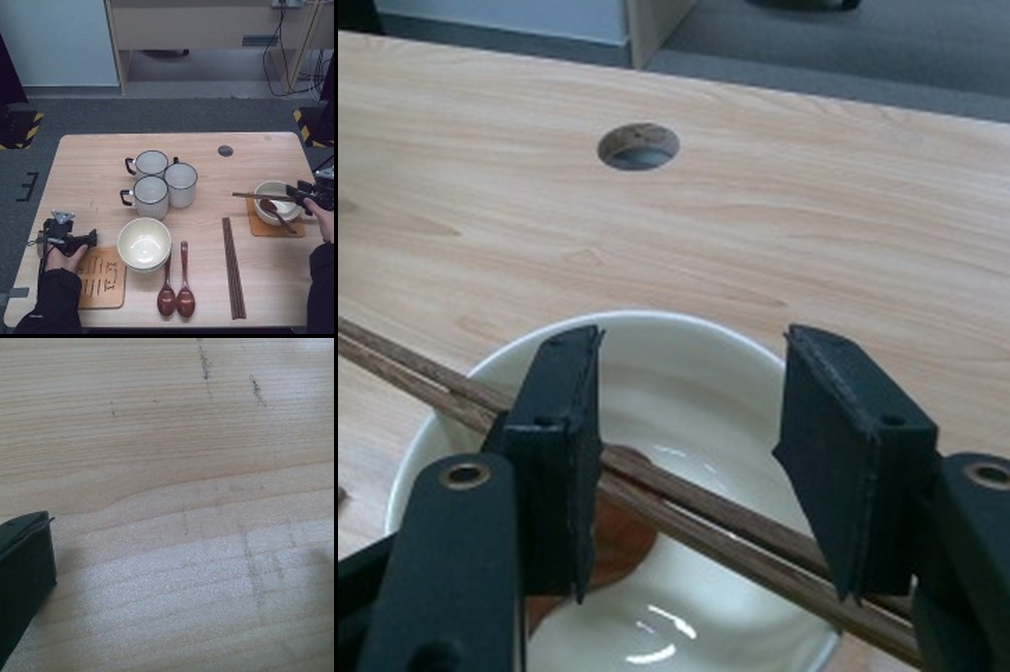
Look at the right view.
deeper of the bowl at (709, 367) and the surface at (843, 97) = the surface at (843, 97)
the surface at (417, 379) depth estimate = 0.171 m
extra camera distance the surface at (389, 466) compared to the surface at (852, 480) = 0.159 m
distance the bowl at (709, 367) to the surface at (852, 480) = 0.116 m
